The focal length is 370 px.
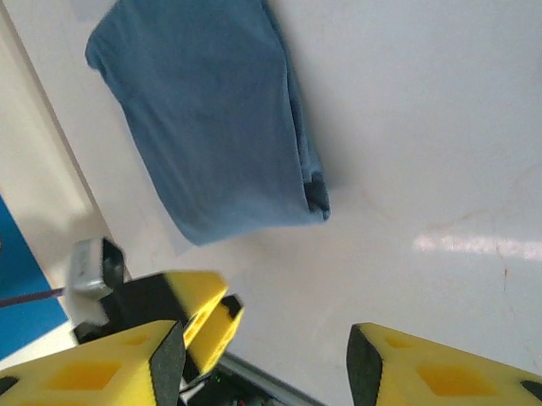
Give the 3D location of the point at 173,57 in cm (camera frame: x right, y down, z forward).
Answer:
(-7.5, -11.2, 28.3)

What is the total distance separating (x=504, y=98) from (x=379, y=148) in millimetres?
67

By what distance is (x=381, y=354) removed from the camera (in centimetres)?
7.2

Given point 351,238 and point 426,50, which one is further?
point 351,238

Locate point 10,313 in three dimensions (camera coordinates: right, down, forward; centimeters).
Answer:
(-46.0, 19.6, 63.8)

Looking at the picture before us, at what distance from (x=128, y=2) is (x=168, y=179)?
15.9 cm

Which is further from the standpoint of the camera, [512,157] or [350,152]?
[350,152]

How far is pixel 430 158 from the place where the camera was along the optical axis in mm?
197

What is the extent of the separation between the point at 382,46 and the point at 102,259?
24.0 cm

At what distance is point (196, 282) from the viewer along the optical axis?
238mm

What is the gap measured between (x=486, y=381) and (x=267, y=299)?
12.80 inches

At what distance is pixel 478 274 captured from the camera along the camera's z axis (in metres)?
0.20

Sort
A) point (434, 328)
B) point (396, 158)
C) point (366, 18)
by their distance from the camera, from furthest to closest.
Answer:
point (434, 328) > point (396, 158) > point (366, 18)

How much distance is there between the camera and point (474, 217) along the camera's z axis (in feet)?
0.64

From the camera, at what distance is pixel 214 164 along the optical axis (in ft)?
0.99

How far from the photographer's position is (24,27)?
570mm

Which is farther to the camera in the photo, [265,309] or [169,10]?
[265,309]

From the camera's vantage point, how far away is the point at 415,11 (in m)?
0.17

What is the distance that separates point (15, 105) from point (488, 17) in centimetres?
74.0

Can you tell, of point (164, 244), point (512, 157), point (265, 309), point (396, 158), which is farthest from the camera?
point (164, 244)

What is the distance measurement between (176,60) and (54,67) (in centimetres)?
37.8

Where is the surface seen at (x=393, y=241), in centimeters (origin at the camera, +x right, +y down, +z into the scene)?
(7.7, 2.5, 23.7)

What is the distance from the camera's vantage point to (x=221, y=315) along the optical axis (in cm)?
30.4
